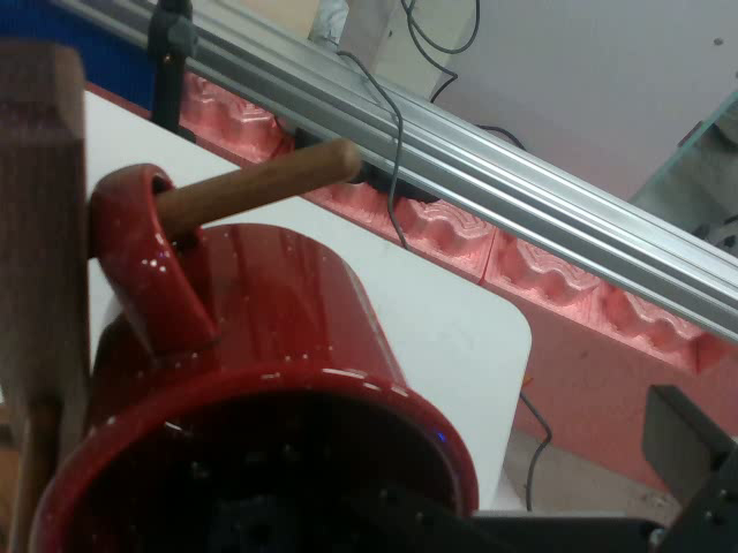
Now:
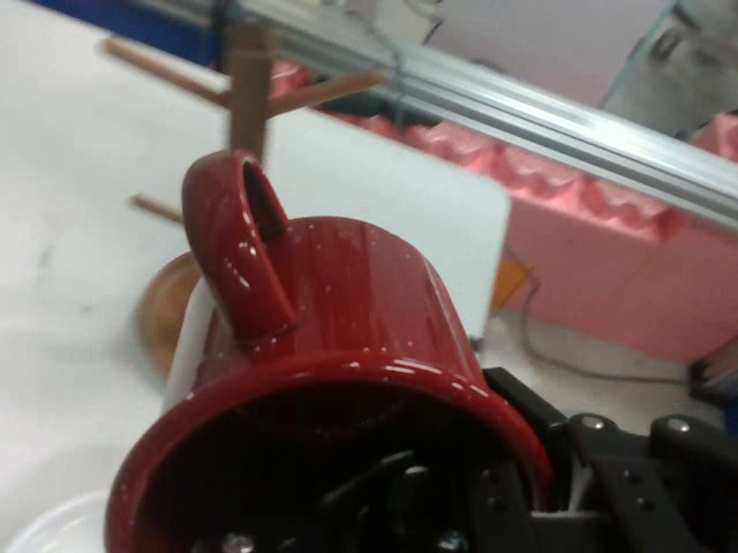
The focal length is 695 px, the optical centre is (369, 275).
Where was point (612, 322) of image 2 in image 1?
[619, 448]
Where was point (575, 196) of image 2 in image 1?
[596, 304]
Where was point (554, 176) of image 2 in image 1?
[572, 279]
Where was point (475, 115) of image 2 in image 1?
[488, 199]
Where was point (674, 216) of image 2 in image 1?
[711, 344]
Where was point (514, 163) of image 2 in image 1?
[527, 255]
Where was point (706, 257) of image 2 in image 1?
out of view
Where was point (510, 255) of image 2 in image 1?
hidden
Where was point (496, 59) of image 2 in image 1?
[516, 130]
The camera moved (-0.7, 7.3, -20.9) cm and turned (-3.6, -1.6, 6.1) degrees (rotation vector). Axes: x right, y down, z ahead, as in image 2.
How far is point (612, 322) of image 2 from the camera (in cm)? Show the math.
In image 1: (619, 448)
Lens distortion: small
Corrected for the turn = (619, 448) rotated by (3.6, 1.6, -6.1) degrees = (653, 376)
Shift in y = 376 - 322 = 54 px
Pixels from centre = 376 - 275 = 101 px
Depth = (focal length * move down - pixels from centre * move ahead) / shift = (695 * 7.3 - 101 * (-20.9)) / 54 = (5073.5 - (-2110.9)) / 54 = 7184.4 / 54 = 133.0 cm
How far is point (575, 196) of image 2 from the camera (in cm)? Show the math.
In image 1: (596, 304)
Lens distortion: small
Corrected for the turn = (596, 304) rotated by (3.6, 1.6, -6.1) degrees = (617, 235)
Shift in x = 617 - 575 = 42 px
Pixels from centre = 617 - 369 = 248 px
Depth = (focal length * move right - pixels from centre * move ahead) / shift = (695 * (-0.7) - 248 * (-20.9)) / 42 = (-486.5 - (-5183.2)) / 42 = 4696.7 / 42 = 111.8 cm
